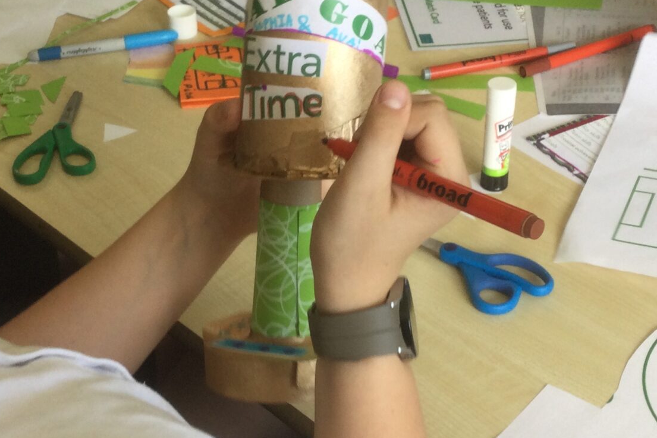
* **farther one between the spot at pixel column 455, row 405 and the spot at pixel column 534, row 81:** spot at pixel column 534, row 81
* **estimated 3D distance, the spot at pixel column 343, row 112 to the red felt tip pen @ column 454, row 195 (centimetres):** 10.8
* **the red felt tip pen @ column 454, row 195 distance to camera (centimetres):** 83.5
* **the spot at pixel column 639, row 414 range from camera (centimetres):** 88.2
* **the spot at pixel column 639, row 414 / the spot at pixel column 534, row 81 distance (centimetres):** 36.6
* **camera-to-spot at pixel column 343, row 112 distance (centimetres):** 91.3
